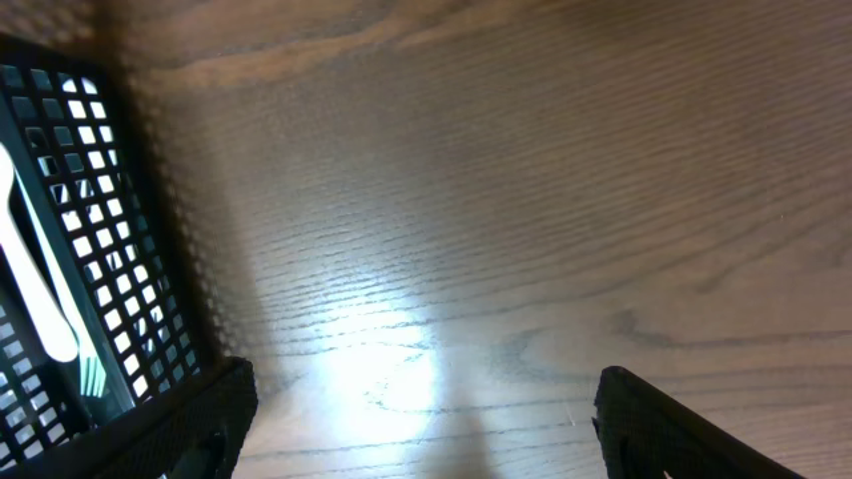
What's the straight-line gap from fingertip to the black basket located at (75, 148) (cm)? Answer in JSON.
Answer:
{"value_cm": 20.5}
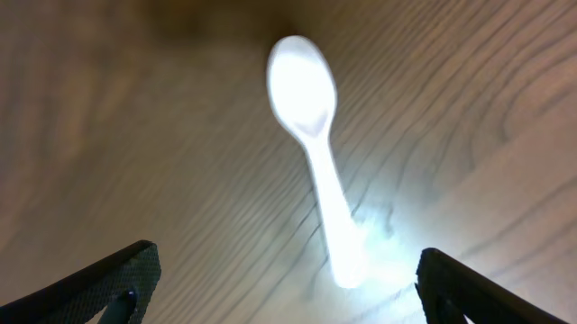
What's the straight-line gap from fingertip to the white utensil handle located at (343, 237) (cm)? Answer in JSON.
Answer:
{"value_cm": 10.4}
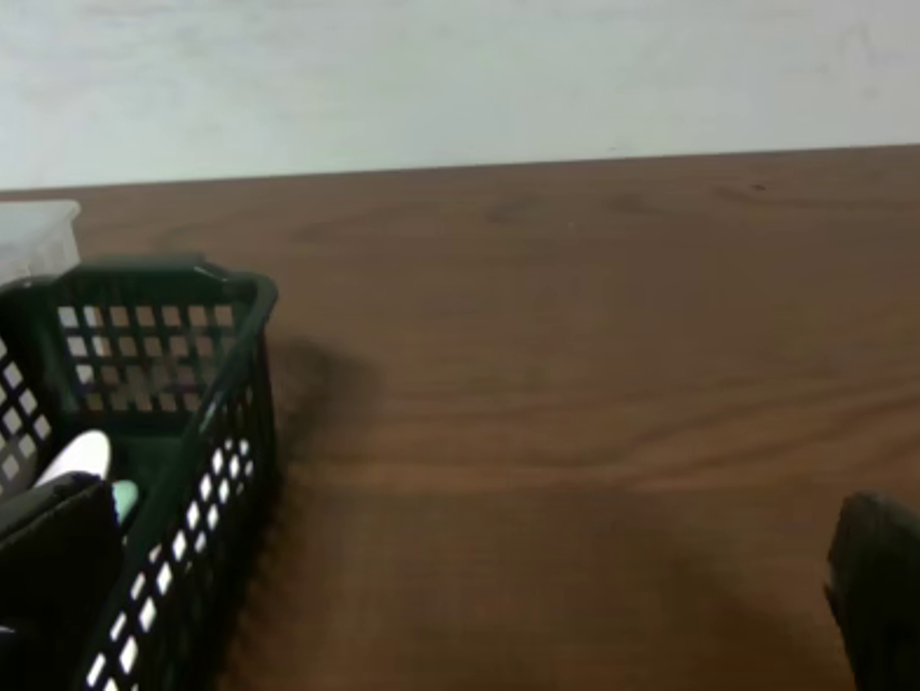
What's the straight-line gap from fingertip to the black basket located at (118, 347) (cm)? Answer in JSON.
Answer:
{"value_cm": 28.9}
